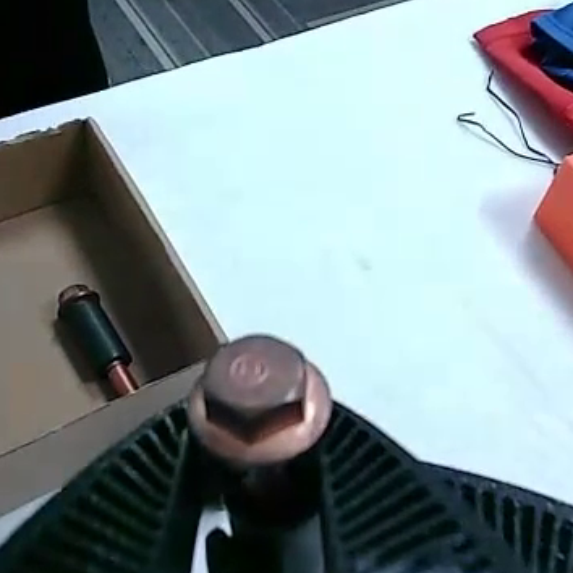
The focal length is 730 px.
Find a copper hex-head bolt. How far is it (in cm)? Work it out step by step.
Location: (259, 398)
Endpoints: (228, 460), (294, 347)
Size in pixels = sqrt((294 - 228)^2 + (460 - 347)^2) = 131 px
Physical size: about 2.0 cm
Depth = focal length * physical size / size in pixels = 730 * 2.0 / 131 = 11.1 cm
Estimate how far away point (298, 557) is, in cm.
13.3
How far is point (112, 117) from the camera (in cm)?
44.3
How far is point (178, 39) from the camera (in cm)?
146.7
